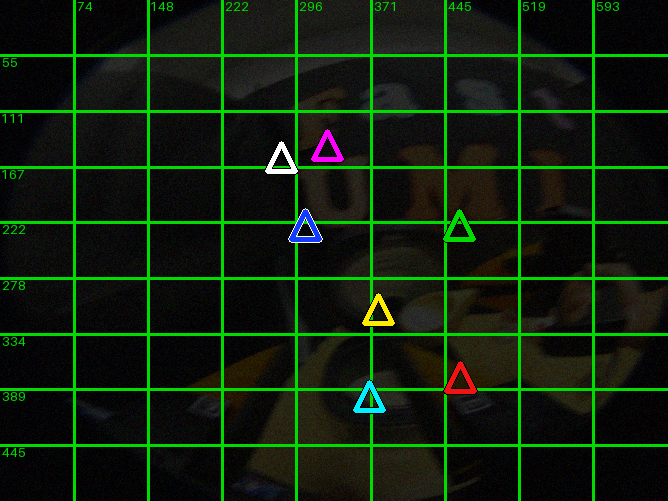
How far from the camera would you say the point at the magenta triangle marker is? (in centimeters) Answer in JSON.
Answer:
{"estimate_cm": 83.6}
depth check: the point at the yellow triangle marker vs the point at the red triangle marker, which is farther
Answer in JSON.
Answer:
{"estimate": "point at the yellow triangle marker"}
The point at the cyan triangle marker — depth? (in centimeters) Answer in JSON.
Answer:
{"estimate_cm": 34.1}
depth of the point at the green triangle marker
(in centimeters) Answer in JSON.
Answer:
{"estimate_cm": 67.3}
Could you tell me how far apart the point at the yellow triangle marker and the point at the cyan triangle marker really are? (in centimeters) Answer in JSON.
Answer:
{"estimate_cm": 20.7}
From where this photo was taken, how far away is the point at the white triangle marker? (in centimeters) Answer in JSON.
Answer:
{"estimate_cm": 97.1}
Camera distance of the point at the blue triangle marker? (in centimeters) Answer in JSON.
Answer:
{"estimate_cm": 101.5}
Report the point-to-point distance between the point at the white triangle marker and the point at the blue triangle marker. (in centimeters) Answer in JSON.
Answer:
{"estimate_cm": 40.3}
